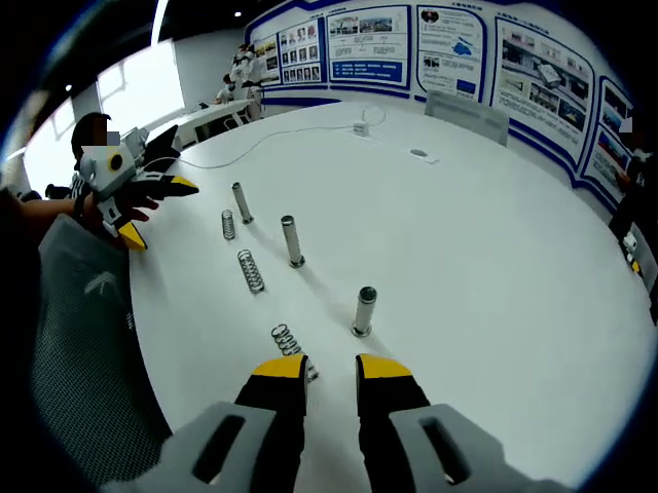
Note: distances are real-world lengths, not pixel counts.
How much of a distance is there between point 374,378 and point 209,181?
45.5 cm

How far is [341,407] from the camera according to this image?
0.131 meters

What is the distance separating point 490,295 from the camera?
0.187m

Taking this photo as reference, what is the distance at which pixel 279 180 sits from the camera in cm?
35.1

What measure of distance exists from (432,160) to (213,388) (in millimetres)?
529

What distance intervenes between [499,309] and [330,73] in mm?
3107

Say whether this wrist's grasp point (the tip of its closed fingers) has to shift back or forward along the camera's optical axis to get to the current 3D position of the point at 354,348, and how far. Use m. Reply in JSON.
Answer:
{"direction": "forward", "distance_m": 0.038}

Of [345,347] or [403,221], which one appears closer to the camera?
[345,347]

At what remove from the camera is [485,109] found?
0.655 metres

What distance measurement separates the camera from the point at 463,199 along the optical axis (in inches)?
12.10

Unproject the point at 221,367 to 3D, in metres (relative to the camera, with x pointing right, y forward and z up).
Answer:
(-0.096, 0.150, -0.097)

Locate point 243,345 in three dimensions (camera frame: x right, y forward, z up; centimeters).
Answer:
(-7.8, 16.5, -8.0)

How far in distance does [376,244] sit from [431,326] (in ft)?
0.356

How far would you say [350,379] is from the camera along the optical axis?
14.7cm

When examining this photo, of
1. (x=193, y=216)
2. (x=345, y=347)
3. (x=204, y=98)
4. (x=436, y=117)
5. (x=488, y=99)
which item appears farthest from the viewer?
(x=204, y=98)

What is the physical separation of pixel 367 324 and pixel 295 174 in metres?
0.299

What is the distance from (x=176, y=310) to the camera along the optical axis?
18.5 centimetres

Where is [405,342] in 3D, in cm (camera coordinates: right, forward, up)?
(6.1, 16.4, -7.5)

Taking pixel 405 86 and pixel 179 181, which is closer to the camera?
pixel 179 181

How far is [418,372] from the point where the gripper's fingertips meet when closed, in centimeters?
7.5

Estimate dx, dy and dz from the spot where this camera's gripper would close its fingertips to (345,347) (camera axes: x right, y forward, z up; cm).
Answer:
(0.6, 3.9, -1.5)

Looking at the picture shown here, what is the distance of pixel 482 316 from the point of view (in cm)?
17.2

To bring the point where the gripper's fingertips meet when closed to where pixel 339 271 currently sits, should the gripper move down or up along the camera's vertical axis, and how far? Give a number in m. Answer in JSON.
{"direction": "up", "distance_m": 0.044}

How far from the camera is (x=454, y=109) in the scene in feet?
2.423

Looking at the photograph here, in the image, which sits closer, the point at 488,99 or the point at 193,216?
the point at 193,216

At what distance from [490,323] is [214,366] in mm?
262

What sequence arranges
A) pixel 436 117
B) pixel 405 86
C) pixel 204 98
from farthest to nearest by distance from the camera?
pixel 204 98 → pixel 405 86 → pixel 436 117
